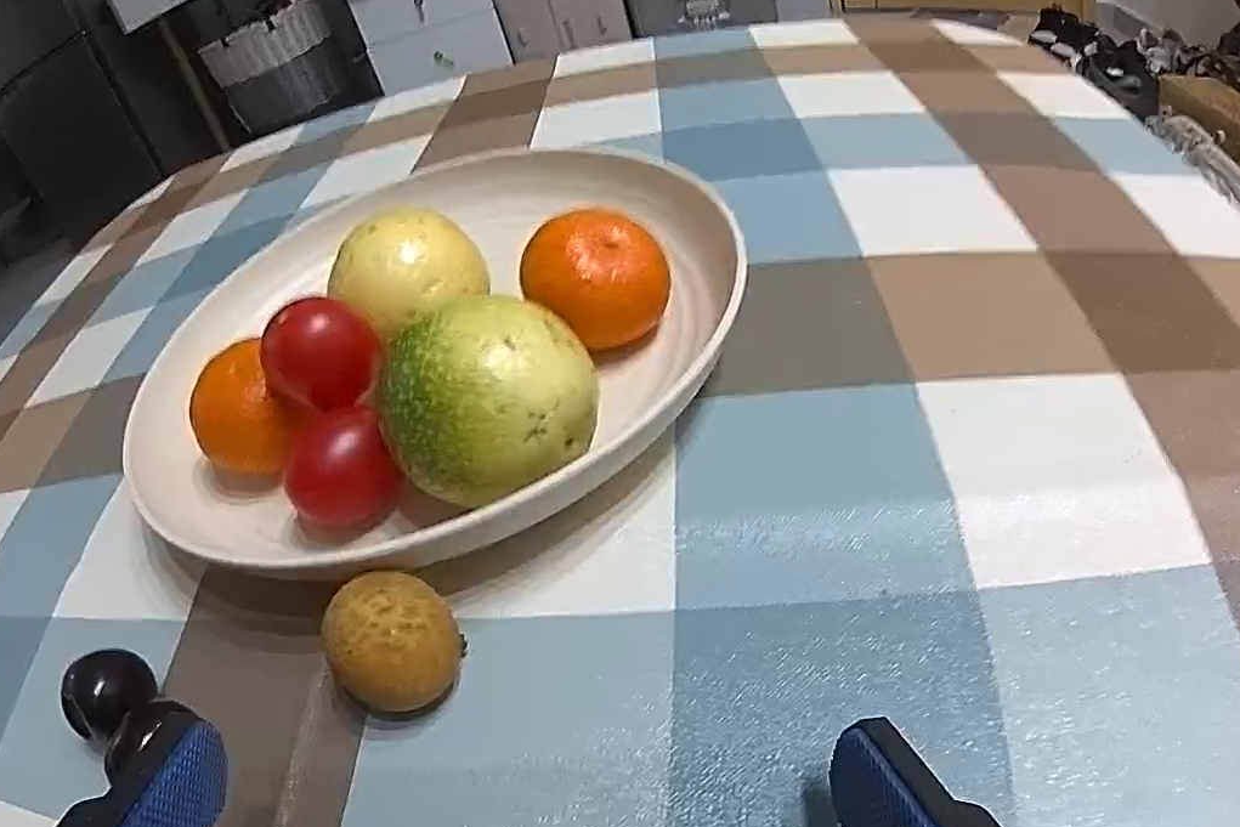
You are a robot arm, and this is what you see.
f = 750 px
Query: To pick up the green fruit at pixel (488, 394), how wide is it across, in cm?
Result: Approx. 4.6 cm.
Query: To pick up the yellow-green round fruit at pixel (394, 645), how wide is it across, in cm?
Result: Approx. 2.6 cm.
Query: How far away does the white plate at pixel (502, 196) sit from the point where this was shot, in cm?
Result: Approx. 26.8 cm.
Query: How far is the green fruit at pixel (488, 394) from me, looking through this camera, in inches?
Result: Approx. 5.7 in.
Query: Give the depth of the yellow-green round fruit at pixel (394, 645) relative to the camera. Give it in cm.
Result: Approx. 13.9 cm.
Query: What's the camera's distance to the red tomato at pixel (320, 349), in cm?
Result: Approx. 17.4 cm.
